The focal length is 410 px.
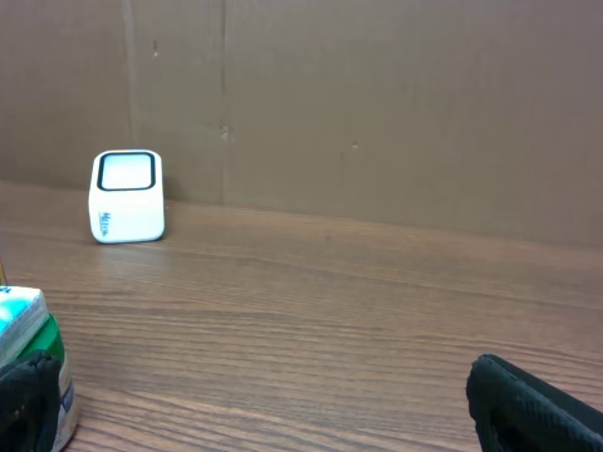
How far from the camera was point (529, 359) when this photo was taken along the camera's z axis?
0.382 meters

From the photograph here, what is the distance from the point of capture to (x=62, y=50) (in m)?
0.573

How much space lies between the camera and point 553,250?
589 mm

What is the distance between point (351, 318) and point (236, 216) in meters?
0.269

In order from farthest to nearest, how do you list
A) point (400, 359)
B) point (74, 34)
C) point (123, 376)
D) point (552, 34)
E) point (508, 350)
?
point (74, 34) → point (552, 34) → point (508, 350) → point (400, 359) → point (123, 376)

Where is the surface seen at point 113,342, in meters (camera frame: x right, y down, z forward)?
(-0.166, 0.103, 0.349)

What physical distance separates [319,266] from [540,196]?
13.17 inches

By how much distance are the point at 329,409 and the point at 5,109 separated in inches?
26.57

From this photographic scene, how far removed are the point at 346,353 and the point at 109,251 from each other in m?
0.312

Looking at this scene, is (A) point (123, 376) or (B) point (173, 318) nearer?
(A) point (123, 376)

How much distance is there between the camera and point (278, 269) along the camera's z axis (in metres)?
0.485

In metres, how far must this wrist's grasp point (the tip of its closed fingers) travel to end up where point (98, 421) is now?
0.252

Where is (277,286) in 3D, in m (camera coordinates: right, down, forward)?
(-0.028, 0.067, 0.452)

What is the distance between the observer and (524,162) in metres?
0.568

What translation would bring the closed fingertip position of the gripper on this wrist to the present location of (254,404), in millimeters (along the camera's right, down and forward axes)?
(-29, 101, 212)

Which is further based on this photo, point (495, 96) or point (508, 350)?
point (495, 96)

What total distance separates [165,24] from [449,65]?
1.249 ft

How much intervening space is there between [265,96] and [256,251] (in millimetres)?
221

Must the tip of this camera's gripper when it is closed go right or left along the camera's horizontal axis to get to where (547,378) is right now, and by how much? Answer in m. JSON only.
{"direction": "right", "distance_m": 0.217}

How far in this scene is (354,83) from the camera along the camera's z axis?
1.803 ft

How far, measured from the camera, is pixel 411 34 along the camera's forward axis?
1.697 feet

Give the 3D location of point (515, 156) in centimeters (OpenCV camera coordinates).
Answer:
(28.7, -9.4, 56.5)

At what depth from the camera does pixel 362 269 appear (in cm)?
50.2

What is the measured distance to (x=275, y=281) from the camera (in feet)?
1.507

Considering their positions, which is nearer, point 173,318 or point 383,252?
point 173,318

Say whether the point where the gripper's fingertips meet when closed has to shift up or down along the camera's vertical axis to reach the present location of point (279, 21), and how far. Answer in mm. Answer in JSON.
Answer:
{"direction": "up", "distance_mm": 301}

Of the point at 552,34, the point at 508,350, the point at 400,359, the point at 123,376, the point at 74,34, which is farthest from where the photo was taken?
the point at 74,34
